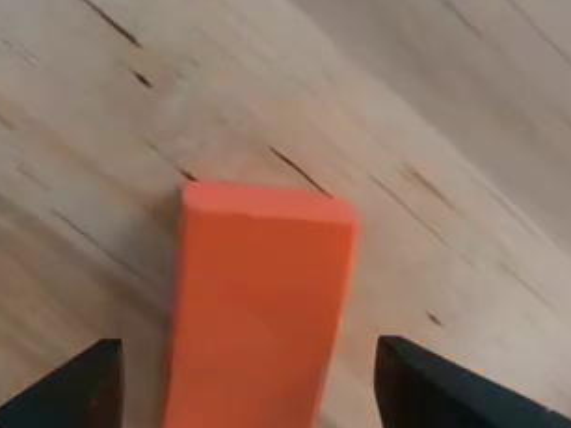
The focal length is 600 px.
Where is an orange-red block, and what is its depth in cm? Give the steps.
Pixel: (253, 335)
Edge pixels: (172, 334), (333, 348)
Apparent size = √((333 − 172)² + (348 − 334)²) = 162 px
Actual size ≈ 2.8 cm
Distance from the camera = focal length × actual size ÷ apparent size = 600 × 2.8 ÷ 162 = 10.4 cm
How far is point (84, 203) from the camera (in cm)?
11.1
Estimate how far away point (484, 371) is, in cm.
12.8
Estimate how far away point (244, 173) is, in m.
0.109
